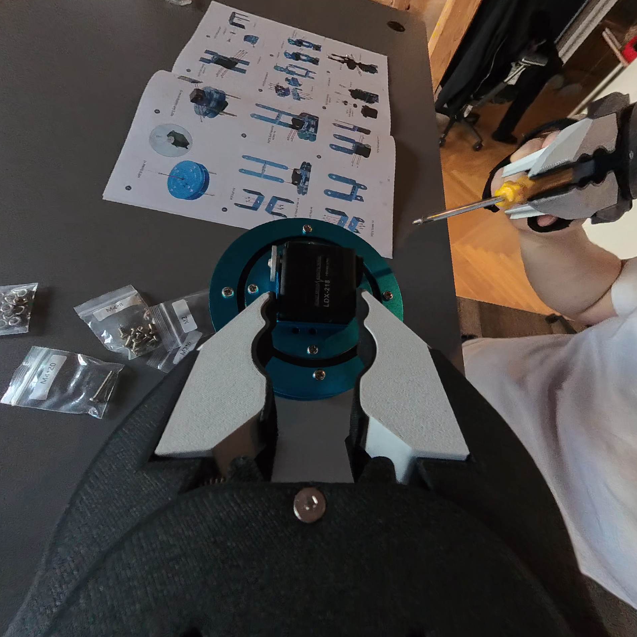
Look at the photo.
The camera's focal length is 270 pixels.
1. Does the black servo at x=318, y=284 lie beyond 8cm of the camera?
Yes.
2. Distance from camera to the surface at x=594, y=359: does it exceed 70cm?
No.
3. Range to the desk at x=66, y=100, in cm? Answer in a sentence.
It's roughly 28.3cm from the lens.
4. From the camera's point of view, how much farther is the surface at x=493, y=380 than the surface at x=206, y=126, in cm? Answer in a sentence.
My estimate is 4.8cm.
